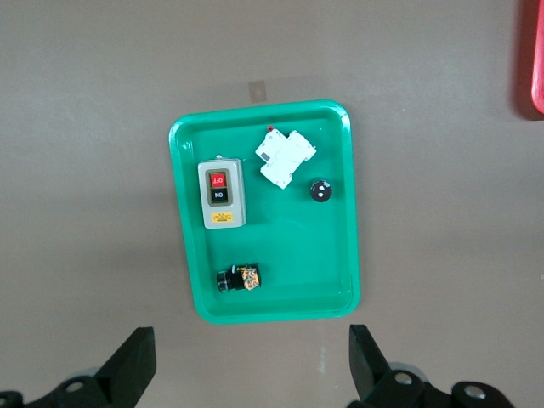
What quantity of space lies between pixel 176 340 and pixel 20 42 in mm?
536

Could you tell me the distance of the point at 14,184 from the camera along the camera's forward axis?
0.54 meters

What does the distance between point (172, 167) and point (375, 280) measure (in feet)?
1.20

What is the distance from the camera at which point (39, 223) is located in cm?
55.2

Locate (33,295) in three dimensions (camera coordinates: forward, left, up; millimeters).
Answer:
(580, 429, -156)

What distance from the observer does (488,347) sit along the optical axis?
545mm

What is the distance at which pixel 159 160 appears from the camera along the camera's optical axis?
518mm

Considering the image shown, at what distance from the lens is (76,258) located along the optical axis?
1.841 feet

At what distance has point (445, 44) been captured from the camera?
45.9 centimetres

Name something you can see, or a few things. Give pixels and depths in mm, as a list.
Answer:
- green tray (195, 280): 522 mm
- switch box (221, 195): 468 mm

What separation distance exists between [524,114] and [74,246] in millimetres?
734

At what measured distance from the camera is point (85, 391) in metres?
0.10

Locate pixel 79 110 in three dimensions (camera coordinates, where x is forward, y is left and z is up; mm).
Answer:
(510, 305, 152)

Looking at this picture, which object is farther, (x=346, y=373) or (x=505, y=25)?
(x=346, y=373)

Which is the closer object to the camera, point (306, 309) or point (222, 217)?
point (222, 217)

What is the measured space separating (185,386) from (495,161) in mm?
641

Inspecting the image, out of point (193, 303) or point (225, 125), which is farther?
point (193, 303)

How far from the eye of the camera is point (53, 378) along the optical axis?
2.011ft
